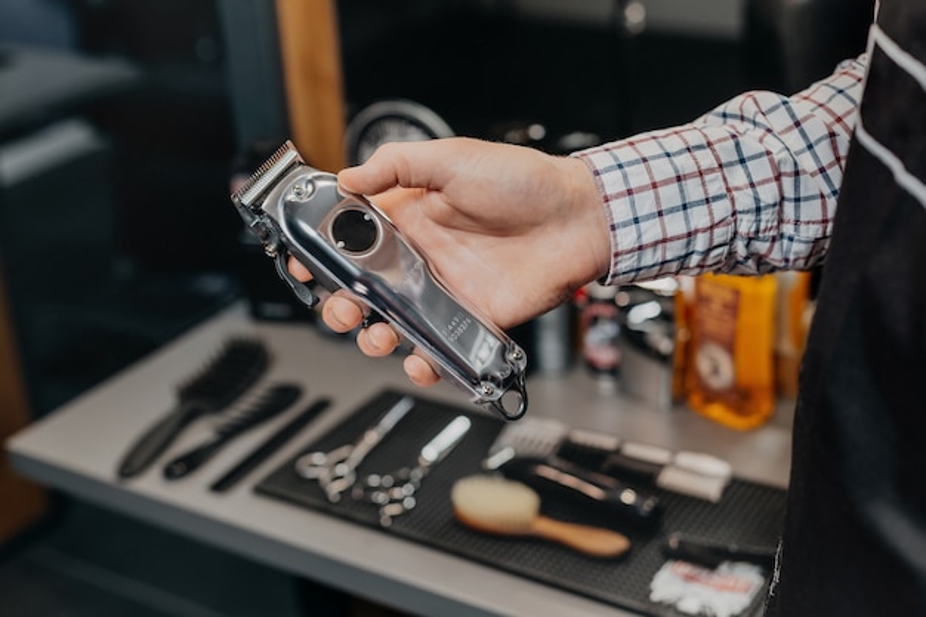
Can you tell whether the yellow bottle located at (732, 349) is broader than 0.1 meters? Return JSON. Answer: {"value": false}
From this vantage point, how far off is the black hairbrush located at (200, 398)? Use m. No need to be exact. Return JSON. Answer: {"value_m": 1.8}
